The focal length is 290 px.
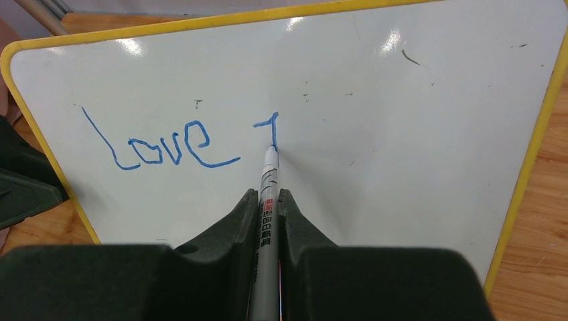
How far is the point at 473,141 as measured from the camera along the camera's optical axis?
17.7 cm

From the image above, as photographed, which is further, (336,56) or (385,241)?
(385,241)

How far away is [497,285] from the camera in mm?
286

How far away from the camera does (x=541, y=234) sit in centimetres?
29.7

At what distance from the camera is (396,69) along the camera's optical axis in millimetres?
165

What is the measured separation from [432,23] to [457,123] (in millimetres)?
61

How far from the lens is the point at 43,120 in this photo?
0.211m

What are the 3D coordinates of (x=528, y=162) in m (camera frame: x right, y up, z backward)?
(0.155, -0.003, -0.179)

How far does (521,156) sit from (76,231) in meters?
0.515

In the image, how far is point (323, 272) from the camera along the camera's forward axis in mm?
33

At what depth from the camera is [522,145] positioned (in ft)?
0.571

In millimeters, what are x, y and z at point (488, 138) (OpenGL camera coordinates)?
(127, 12, -175)

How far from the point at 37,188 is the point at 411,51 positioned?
275mm

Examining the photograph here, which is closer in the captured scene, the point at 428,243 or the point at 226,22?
the point at 226,22

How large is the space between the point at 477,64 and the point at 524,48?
0.022 m

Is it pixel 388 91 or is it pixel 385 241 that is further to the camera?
pixel 385 241

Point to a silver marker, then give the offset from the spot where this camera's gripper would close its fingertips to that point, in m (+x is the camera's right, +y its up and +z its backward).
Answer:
[266,221], offset (0.000, -0.006, 0.034)

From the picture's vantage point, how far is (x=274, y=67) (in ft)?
0.570
